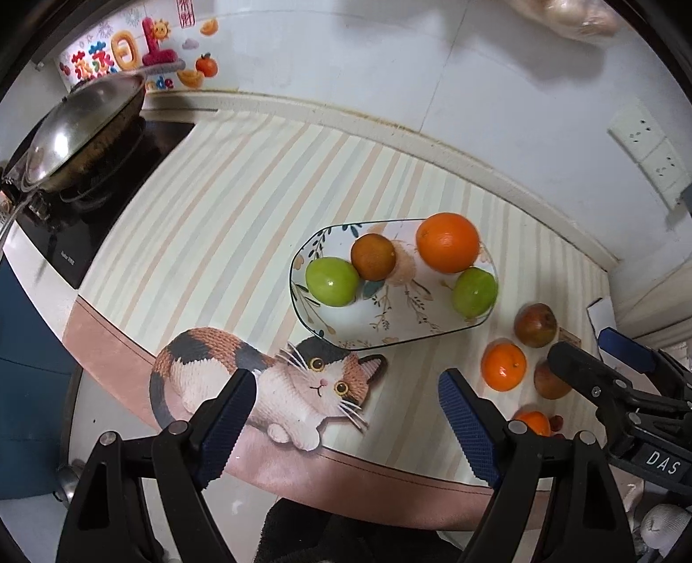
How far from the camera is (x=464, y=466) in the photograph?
0.873 feet

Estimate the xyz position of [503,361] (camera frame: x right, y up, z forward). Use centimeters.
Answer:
(19.3, -9.5, 28.2)

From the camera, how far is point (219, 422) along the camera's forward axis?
0.243ft

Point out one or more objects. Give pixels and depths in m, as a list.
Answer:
- cat [298, 386]: 0.290 m

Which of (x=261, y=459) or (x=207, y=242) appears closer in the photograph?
(x=261, y=459)

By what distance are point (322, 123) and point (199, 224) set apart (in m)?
0.29

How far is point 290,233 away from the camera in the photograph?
0.36 m

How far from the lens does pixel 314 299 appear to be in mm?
319

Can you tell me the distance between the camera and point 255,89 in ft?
1.37

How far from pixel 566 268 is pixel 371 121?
461 mm

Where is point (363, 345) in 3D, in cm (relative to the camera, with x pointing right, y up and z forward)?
(1.9, -6.9, 29.1)

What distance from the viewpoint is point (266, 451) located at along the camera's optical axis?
0.26 metres

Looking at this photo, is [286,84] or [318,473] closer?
[318,473]

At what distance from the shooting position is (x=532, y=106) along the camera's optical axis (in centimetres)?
26.9

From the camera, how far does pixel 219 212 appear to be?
1.202 feet

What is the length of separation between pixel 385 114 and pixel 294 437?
50.1cm

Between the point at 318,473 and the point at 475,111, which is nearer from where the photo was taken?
the point at 318,473

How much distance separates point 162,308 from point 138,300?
49 millimetres
